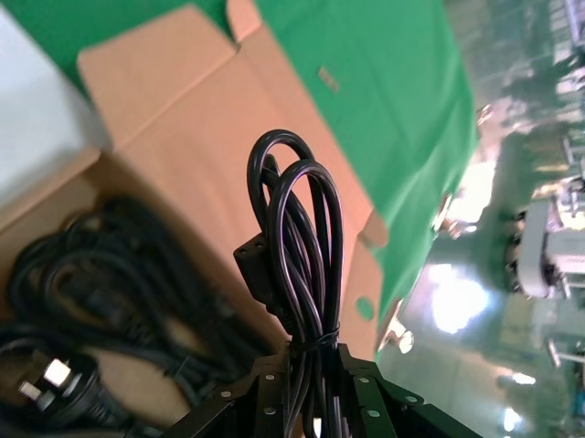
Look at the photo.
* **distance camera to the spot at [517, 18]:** 148in
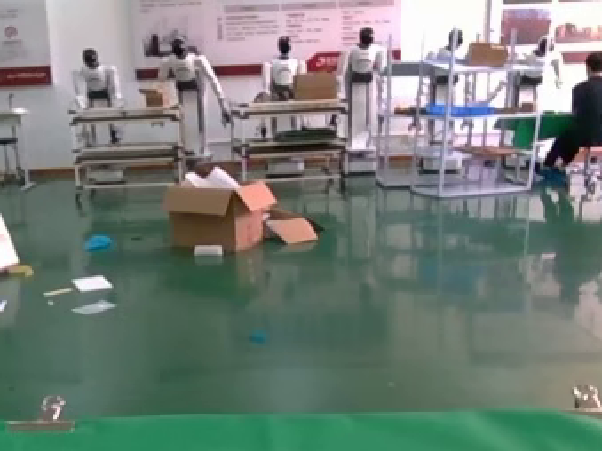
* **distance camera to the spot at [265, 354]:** 121in
